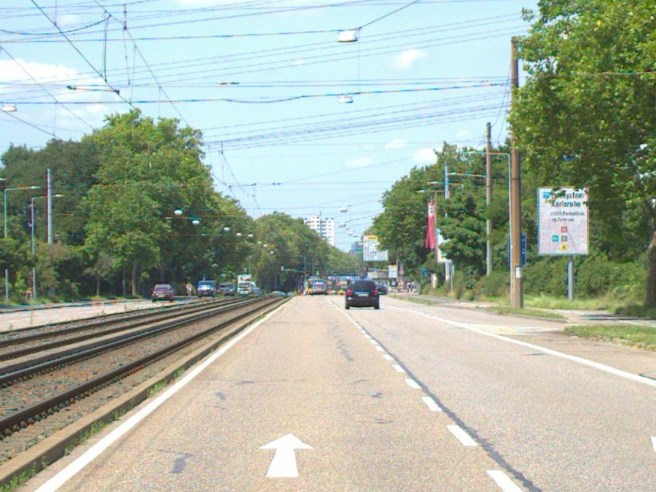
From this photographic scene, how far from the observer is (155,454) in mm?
20795

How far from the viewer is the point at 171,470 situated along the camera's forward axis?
19.2 m

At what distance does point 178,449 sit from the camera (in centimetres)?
2155

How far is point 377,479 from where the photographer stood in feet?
61.1

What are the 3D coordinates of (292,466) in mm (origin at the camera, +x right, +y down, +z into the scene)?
(-282, 1727, 19768)

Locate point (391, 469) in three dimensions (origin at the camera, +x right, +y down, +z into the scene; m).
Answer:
(0.49, 1.72, 19.38)

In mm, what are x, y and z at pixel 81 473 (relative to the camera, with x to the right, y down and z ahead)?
(-1858, 1703, 18917)

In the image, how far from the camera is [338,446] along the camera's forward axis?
72.2ft

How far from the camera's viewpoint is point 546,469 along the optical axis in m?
19.9

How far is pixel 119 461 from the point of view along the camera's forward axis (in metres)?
19.8

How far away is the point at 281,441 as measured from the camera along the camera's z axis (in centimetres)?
2262

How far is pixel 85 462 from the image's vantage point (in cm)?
1974
